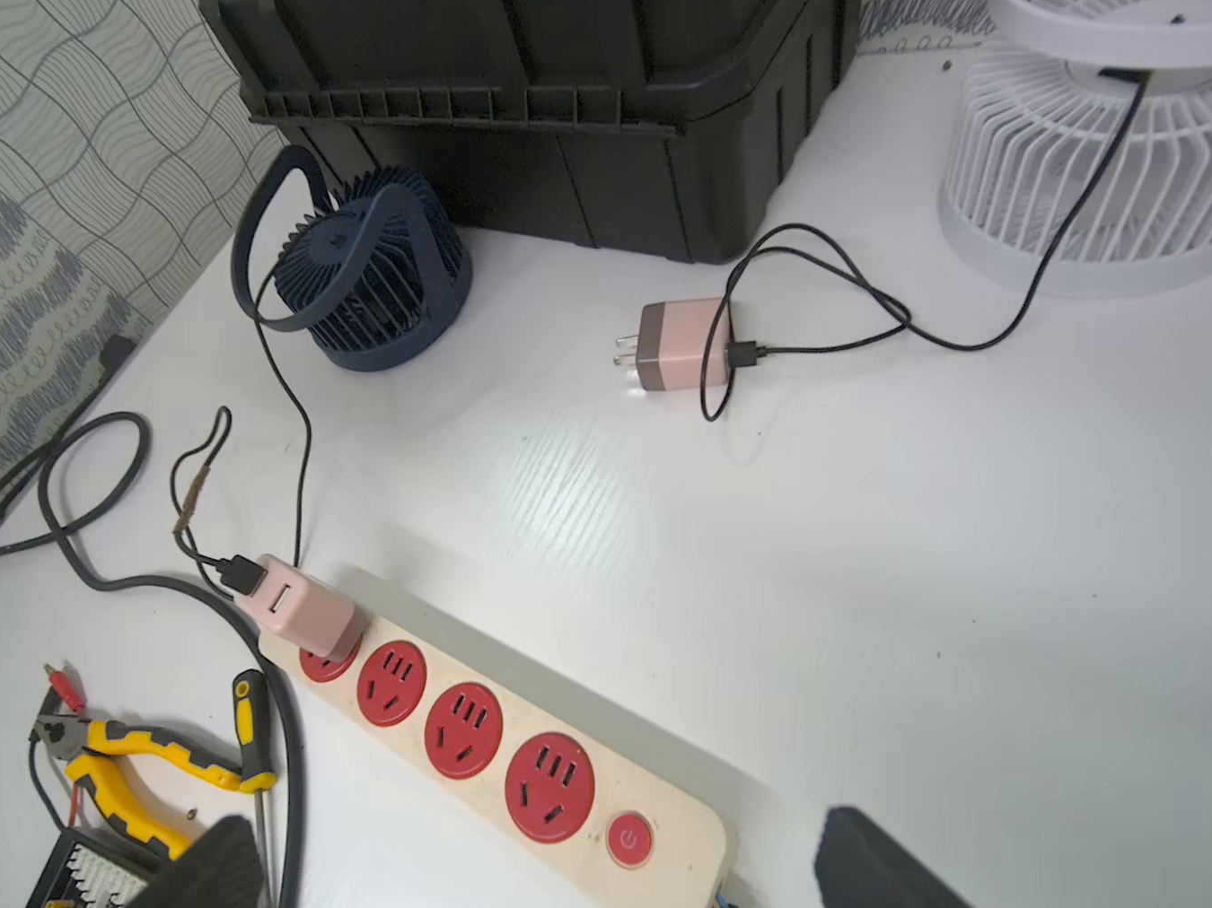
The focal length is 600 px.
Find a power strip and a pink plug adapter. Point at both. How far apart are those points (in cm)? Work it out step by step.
Power strip: at (640, 845), depth ≈ 22.0 cm
Pink plug adapter: at (293, 606), depth ≈ 26.6 cm
Difference across the image ≈ 16.3 cm
Depth difference = 26.6 - 22.0 = 4.6 cm
Distance = sqrt(difference across the image^2 + depth difference^2) = sqrt(16.3^2 + 4.6^2) = 16.9 cm
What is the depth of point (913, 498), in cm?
26.9
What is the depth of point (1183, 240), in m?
0.253
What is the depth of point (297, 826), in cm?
29.9
